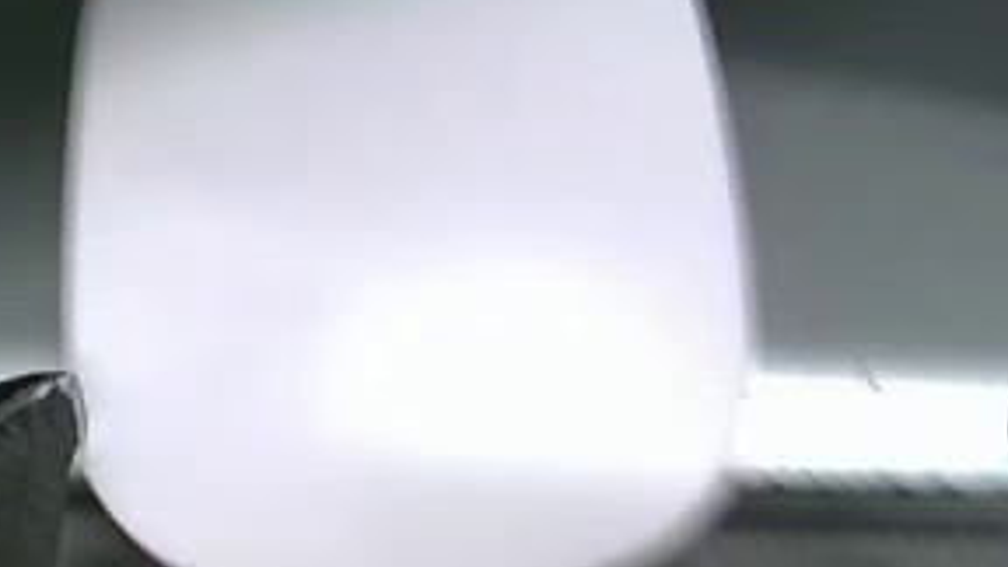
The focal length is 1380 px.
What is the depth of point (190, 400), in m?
0.100
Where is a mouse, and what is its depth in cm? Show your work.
Pixel: (397, 187)
Endpoints: (64, 196), (740, 196)
Span in the image = 740 - 64 = 676 px
Real span: about 5.4 cm
Distance from the camera = focal length * real span / span in the image = 1380 * 5.4 / 676 = 11.0 cm
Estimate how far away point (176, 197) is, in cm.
10.6
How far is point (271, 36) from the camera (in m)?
0.115
